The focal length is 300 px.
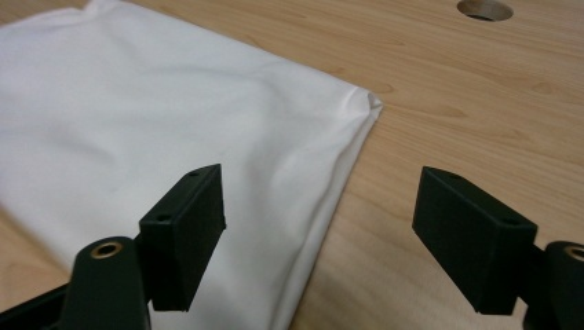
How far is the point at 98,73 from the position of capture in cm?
21.7

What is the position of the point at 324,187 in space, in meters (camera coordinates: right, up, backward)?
(0.017, -0.012, -0.158)

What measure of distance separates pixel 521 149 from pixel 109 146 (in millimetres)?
247

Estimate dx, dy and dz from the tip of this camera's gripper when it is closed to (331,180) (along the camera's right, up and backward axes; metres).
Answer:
(0.012, -0.002, -0.048)

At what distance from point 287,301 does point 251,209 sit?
46 mm

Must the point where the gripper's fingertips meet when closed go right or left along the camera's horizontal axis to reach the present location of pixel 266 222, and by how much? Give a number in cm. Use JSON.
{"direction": "left", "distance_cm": 2.1}

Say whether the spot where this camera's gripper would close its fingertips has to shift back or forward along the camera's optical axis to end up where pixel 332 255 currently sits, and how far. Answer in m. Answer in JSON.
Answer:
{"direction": "forward", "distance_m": 0.029}

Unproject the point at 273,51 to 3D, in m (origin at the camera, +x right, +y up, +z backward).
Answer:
(-0.015, 0.096, -0.253)

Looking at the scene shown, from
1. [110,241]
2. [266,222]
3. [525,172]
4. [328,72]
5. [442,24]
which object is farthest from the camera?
[442,24]

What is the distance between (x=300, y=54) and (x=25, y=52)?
22.0 centimetres

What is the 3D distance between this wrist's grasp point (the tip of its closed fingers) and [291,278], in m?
0.05

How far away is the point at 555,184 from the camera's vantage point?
162 mm

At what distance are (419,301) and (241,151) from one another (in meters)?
0.11

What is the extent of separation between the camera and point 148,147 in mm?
172

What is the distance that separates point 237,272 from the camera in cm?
13.1

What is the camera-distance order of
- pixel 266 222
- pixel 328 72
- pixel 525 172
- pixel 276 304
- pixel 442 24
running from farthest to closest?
pixel 442 24, pixel 328 72, pixel 525 172, pixel 266 222, pixel 276 304

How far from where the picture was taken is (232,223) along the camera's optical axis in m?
0.14

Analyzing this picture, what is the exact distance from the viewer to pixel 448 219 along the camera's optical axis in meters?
0.08

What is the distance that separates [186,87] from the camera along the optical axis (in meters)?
0.20

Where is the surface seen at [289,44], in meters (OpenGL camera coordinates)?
(-0.001, 0.104, -0.259)

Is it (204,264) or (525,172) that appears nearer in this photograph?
(204,264)

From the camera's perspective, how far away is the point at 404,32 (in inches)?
10.52

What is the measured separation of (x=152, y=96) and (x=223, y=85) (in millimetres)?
51

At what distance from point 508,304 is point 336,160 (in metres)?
0.11

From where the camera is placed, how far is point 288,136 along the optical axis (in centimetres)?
17.9

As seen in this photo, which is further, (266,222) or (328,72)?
(328,72)

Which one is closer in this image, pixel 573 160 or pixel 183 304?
pixel 183 304
